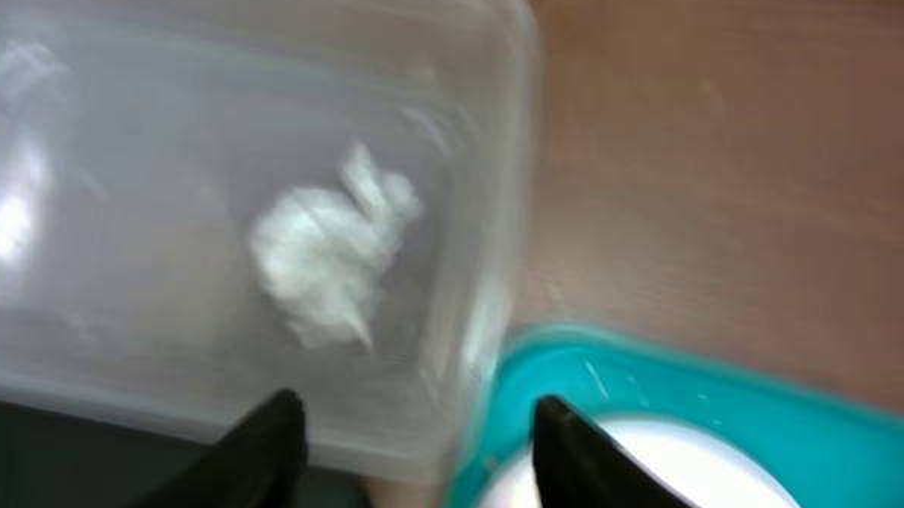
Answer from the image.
(1) Estimate the gripper-frame move that brings the fingertips to the teal tray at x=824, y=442. (Unit: inches)
Solution: right 8.4 inches, down 5.4 inches, forward 4.5 inches
